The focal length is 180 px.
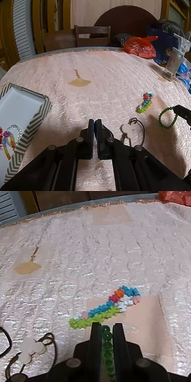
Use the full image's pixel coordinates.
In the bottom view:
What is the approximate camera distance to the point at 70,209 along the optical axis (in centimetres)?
59.8

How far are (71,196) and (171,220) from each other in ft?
2.617

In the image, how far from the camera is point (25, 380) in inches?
2.53

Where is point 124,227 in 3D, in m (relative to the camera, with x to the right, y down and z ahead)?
(0.067, -0.138, 0.399)

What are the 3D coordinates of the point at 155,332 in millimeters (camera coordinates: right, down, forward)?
(66, 51, 187)

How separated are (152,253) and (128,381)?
0.264 metres

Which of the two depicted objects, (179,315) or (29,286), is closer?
(179,315)

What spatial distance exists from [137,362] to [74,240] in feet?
1.187

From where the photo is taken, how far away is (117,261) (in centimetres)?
30.3

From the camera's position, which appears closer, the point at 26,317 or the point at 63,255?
the point at 26,317

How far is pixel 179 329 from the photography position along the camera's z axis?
18.3cm

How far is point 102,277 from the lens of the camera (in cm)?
28.1

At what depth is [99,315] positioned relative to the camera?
21.7 centimetres

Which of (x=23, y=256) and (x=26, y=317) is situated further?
(x=23, y=256)

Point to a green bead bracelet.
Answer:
(107, 346)

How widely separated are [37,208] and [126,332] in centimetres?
118.1

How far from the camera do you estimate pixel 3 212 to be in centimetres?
113.5

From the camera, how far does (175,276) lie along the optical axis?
246mm
